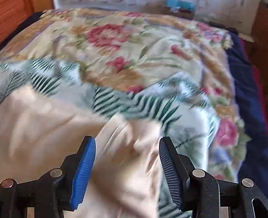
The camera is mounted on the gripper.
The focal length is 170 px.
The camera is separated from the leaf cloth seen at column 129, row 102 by 270 millimetres.
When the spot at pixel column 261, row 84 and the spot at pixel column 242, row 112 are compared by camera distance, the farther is the spot at pixel column 261, row 84.
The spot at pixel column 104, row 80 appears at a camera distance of 648 millimetres.
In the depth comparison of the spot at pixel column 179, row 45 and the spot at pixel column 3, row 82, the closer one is the spot at pixel column 3, row 82.
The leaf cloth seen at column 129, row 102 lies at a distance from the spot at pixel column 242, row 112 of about 538 millimetres.
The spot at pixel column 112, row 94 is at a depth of 280 millimetres.
